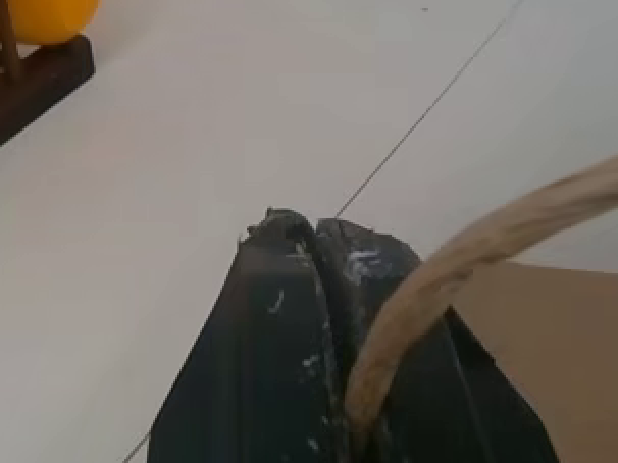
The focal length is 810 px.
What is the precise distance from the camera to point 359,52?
457 mm

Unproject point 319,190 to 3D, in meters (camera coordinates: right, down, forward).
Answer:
(0.004, -0.019, 0.376)

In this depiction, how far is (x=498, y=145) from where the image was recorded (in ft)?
1.326

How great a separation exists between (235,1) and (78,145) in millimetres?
160

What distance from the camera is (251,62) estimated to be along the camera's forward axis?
44.4cm

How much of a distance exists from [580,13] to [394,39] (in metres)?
0.121

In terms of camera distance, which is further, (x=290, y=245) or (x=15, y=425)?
(x=15, y=425)

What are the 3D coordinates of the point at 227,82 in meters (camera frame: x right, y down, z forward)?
(-0.044, -0.081, 0.431)

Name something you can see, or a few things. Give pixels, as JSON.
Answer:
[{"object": "cord handle", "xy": [570, 202]}]

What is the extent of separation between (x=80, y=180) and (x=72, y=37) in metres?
0.077

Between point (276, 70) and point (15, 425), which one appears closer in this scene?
point (15, 425)

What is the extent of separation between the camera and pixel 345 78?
1.441 ft

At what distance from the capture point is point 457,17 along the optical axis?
0.488 metres

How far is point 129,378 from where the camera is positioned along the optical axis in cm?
30.1

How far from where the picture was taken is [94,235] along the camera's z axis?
0.349 meters

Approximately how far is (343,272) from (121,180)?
312mm

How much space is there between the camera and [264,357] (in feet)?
0.214

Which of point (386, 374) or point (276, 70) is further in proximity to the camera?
point (276, 70)
